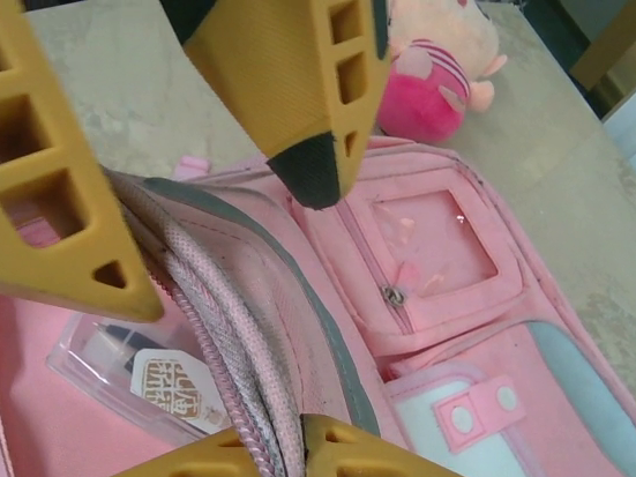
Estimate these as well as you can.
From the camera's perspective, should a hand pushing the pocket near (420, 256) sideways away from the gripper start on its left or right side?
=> Left
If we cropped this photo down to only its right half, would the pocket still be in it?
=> Yes
